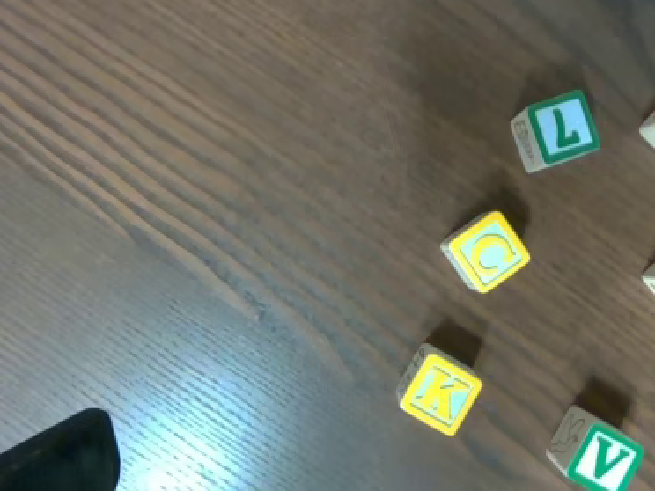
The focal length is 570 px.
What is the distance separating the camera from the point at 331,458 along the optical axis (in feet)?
0.97

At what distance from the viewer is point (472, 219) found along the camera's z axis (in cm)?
29.4

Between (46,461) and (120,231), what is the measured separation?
237 millimetres

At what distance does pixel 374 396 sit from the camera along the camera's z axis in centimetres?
29.6

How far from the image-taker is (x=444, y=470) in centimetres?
29.4

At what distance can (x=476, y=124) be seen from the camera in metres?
0.29

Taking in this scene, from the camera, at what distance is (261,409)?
299 millimetres

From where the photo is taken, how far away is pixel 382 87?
29.6cm

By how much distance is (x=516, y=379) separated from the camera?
292 mm

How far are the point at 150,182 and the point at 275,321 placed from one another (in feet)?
0.31

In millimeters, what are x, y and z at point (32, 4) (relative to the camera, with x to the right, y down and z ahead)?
(-150, -124, 307)

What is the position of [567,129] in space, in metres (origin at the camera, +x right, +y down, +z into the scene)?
(0.115, -0.056, 0.262)

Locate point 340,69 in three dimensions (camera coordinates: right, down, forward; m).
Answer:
(0.008, -0.092, 0.298)

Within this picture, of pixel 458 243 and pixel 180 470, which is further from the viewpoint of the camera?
pixel 180 470

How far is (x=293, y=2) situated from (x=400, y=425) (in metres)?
0.23

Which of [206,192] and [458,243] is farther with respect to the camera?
[206,192]

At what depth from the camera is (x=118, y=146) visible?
304 mm

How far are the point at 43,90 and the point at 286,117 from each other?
0.408ft

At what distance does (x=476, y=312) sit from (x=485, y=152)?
0.276ft

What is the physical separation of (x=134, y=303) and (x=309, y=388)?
9.9 centimetres
